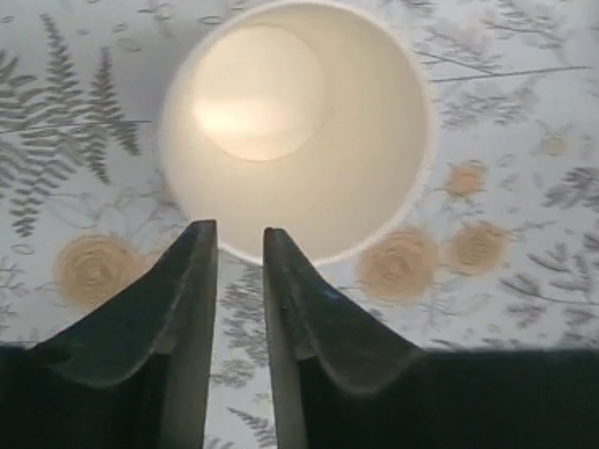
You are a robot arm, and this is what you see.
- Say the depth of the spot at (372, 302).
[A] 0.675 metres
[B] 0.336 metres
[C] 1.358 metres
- [B] 0.336 metres
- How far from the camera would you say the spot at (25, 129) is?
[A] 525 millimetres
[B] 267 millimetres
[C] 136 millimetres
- [B] 267 millimetres
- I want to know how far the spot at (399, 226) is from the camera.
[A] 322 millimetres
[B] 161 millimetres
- [A] 322 millimetres
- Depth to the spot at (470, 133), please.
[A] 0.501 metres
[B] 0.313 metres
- [B] 0.313 metres
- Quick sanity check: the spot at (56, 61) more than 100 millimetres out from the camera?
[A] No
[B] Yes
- [B] Yes
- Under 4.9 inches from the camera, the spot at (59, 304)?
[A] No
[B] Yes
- [A] No
